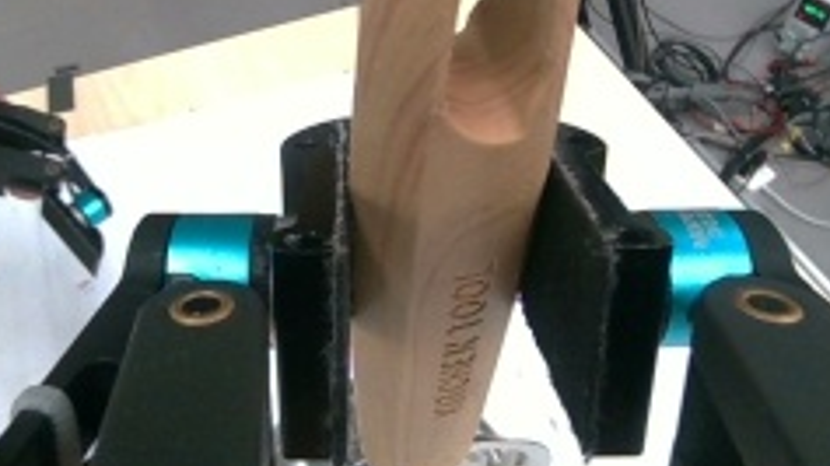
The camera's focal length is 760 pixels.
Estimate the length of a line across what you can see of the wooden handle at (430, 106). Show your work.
Real size ≈ 2.2 cm
Edge pixels: (356, 96), (554, 125)
Apparent size = √((554 - 356)² + (125 - 96)²) = 200 px
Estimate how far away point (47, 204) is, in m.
0.34
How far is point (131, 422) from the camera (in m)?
0.06
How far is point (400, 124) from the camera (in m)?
0.08
